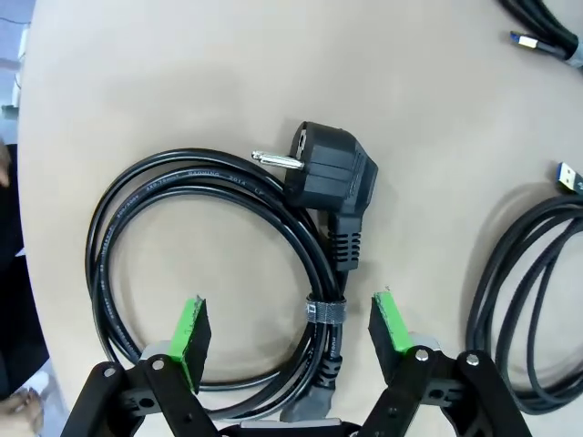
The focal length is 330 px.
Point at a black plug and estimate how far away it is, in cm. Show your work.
Location: (331, 175)
Edge pixels: (307, 208), (372, 160)
Size in the image = √((372 − 307)² + (208 − 160)²) = 81 px
Physical size ≈ 3.5 cm
Distance = focal length × physical size ÷ size in the image = 330 × 3.5 ÷ 81 = 14.3 cm
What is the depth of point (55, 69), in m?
0.17
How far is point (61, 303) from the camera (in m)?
0.20
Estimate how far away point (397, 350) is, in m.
0.10
